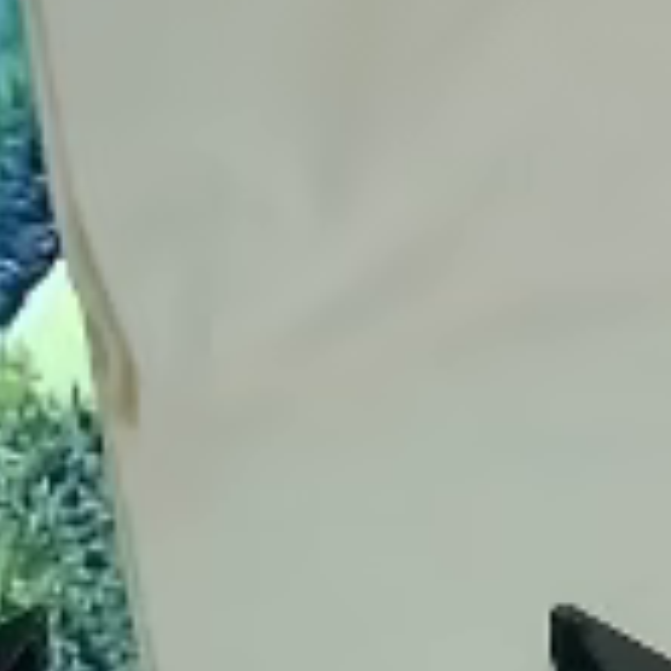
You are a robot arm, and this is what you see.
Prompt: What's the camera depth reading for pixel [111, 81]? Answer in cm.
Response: ~33.8 centimeters

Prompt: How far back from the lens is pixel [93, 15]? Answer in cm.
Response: ~33.6 centimeters

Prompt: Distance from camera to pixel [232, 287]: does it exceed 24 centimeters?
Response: Yes

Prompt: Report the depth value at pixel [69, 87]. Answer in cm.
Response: ~33.4 centimeters

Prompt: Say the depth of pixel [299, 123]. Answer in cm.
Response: ~36.0 centimeters

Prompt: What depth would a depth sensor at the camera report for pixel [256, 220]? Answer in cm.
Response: ~35.6 centimeters

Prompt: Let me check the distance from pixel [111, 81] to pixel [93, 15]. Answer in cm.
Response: ~1.5 centimeters

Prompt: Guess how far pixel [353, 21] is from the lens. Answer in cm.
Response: ~36.5 centimeters

